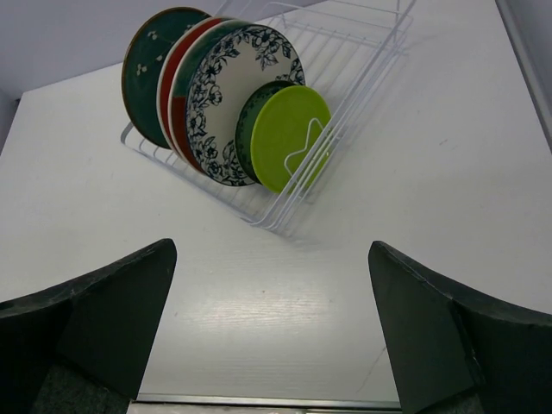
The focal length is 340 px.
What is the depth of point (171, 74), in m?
0.399
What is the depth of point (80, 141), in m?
0.738
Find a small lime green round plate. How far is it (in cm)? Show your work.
Pixel: (280, 128)
Edges: (256, 173), (312, 89)
Span in pixels = √((312 - 256)² + (173 - 89)²) = 101 px
Real span ≈ 13.7 cm
Depth = focal length · real span / span in pixels = 340 · 13.7 / 101 = 46.1 cm
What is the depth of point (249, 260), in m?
0.511
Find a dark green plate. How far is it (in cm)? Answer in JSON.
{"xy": [166, 28], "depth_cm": 46.7}
